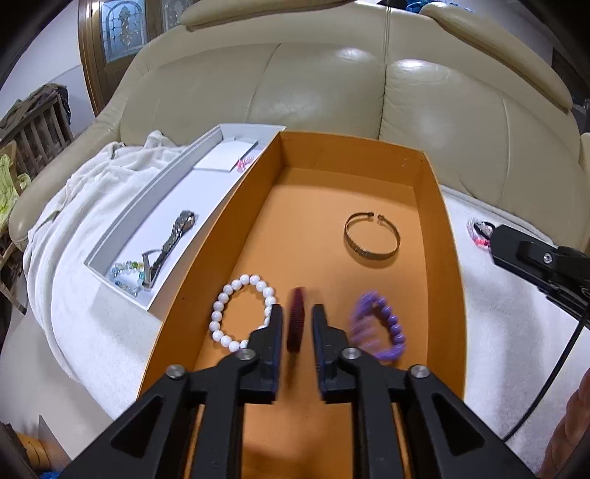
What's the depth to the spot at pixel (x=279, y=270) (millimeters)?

I'd say 215 mm.

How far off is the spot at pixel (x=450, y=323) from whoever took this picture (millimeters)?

Estimated at 138 mm.

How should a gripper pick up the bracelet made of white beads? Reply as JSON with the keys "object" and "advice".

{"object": "white bead bracelet", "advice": "Close the jaws gently on a few beads, lift slowly, and avoid pulling hard so the string doesn't break."}

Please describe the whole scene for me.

Black gripper jaws reach into an orange box holding bracelets and a thin metal bangle. A white tray with a watch and other small items sits beside it on a white cloth. A beige sofa stands behind them.

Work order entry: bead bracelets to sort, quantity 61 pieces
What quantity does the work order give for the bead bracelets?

61 pieces

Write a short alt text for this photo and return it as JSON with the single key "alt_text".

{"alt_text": "A black gripper over an orange box of jewellery, with a white tray alongside and a beige sofa behind."}

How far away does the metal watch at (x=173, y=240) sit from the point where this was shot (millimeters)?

Looks like 234 mm.

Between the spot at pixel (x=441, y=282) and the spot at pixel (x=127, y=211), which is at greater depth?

Farther: the spot at pixel (x=127, y=211)

